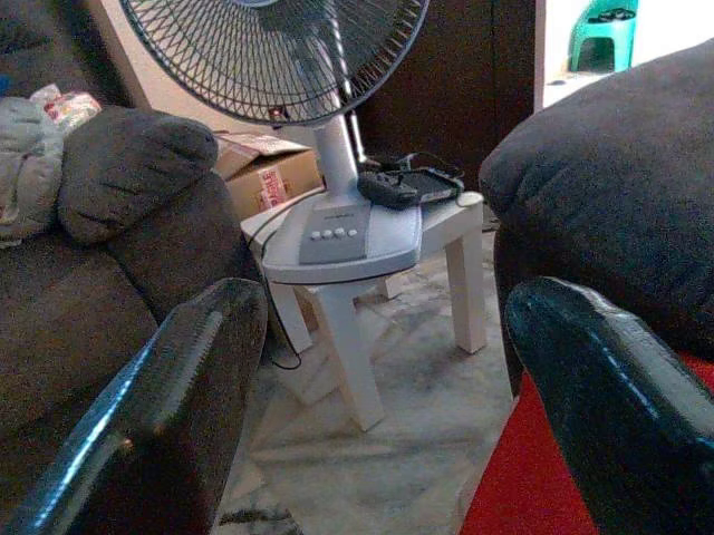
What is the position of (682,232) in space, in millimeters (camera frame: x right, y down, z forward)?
(200, -22, 277)

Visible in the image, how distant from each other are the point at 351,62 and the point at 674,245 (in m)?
0.36

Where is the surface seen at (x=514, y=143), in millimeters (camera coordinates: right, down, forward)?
(128, -104, 371)

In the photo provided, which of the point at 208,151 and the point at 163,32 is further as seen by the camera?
the point at 208,151

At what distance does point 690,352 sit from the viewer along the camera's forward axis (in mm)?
300

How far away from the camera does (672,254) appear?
0.918 feet

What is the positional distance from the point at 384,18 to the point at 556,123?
227mm

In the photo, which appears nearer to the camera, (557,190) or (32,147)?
(557,190)

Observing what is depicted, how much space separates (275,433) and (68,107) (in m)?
0.79

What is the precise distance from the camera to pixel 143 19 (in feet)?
1.54

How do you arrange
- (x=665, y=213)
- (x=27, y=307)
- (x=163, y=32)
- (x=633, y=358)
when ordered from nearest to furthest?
(x=633, y=358), (x=665, y=213), (x=163, y=32), (x=27, y=307)

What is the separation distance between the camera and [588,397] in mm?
71

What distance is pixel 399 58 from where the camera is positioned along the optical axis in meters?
0.49

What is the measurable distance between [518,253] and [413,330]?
614 mm

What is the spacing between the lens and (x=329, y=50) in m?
0.48

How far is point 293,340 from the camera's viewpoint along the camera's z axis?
3.213ft

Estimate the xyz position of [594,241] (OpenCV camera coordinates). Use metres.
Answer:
(0.164, -0.019, 0.314)

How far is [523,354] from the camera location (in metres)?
0.10

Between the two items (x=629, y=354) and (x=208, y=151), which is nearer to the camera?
(x=629, y=354)

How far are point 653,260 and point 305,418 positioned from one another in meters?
0.71

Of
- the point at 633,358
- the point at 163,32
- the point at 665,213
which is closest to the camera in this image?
the point at 633,358

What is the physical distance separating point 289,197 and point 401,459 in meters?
0.56

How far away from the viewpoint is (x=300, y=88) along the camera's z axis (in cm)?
50.8
